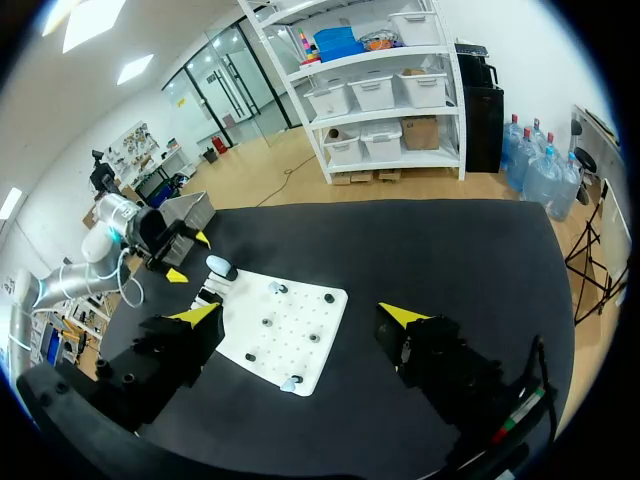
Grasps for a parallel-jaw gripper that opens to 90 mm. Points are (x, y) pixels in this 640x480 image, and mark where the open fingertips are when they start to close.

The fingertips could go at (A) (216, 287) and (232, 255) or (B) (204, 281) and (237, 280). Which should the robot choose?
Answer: A

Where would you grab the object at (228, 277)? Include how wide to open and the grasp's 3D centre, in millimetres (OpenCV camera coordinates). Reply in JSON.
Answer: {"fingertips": [[219, 281], [228, 260]], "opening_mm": 49, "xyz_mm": [-155, 70, 369]}

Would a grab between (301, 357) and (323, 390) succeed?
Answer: No

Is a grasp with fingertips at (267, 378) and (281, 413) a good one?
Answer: No

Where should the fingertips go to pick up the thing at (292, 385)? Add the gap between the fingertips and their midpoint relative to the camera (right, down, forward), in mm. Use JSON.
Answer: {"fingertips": [[283, 381], [309, 386]], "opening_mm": 35, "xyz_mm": [-14, 186, 212]}

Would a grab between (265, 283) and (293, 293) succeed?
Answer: Yes

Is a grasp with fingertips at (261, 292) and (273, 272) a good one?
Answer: No

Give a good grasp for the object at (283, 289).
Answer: [[271, 303], [288, 273]]

